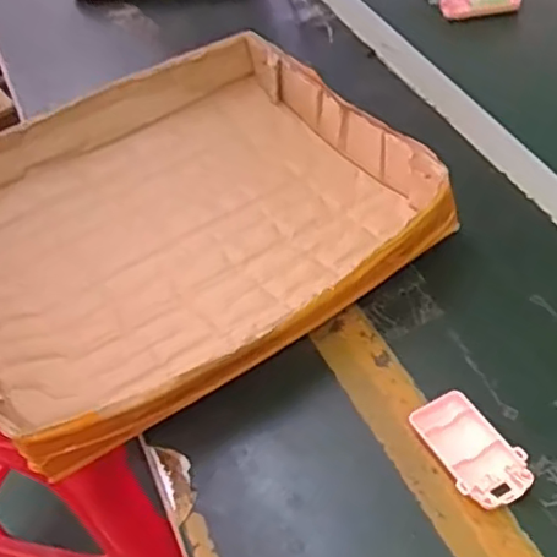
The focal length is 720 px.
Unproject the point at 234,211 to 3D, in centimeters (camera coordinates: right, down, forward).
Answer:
(-3.7, -5.7, 70.4)

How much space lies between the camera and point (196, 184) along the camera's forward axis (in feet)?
2.429

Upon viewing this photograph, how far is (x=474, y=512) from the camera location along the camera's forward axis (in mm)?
451

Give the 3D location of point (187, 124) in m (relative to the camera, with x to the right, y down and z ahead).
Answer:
(-0.087, -0.151, 0.802)

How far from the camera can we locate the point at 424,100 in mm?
798

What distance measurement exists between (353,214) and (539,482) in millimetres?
316

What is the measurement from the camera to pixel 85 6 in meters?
1.066

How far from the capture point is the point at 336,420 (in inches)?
20.61

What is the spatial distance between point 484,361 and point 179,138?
0.409m

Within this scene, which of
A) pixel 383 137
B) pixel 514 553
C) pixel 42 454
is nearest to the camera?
pixel 514 553

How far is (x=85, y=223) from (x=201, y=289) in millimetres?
145

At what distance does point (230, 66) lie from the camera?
80.8 cm

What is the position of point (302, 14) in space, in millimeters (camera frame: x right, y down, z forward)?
(38, -316, 964)

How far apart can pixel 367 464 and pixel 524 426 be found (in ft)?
0.380

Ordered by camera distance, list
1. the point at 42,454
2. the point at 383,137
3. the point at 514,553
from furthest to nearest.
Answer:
the point at 383,137 > the point at 42,454 > the point at 514,553

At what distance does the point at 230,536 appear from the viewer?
47.2cm

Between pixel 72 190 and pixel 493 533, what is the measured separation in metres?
0.507

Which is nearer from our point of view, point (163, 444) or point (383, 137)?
point (163, 444)

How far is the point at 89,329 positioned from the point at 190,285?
3.52 inches

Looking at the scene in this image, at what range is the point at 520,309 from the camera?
0.573m

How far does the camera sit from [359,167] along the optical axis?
728mm
